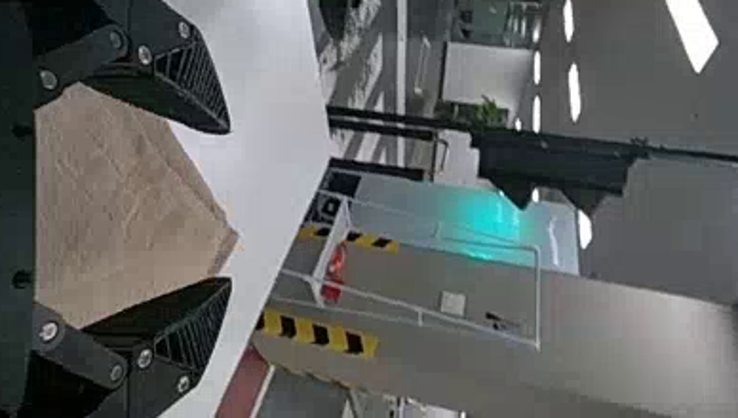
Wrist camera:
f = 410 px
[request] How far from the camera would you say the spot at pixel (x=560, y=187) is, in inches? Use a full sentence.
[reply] From where the picture was taken, the spot at pixel (x=560, y=187) is about 80.2 inches away.
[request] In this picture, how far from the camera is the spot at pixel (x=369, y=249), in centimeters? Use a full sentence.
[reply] Along the camera's viewing axis, the spot at pixel (x=369, y=249) is 255.4 centimeters out.
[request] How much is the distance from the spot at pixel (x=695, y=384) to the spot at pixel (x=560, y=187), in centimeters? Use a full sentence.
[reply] The 3D distance between the spot at pixel (x=695, y=384) and the spot at pixel (x=560, y=187) comes to 114.6 centimeters.
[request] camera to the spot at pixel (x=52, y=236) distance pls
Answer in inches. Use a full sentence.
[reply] Along the camera's viewing axis, the spot at pixel (x=52, y=236) is 11.6 inches out.
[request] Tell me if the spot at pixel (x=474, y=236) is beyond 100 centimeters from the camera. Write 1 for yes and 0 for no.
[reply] 1
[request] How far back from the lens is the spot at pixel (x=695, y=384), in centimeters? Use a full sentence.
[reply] From the lens, the spot at pixel (x=695, y=384) is about 194.3 centimeters away.
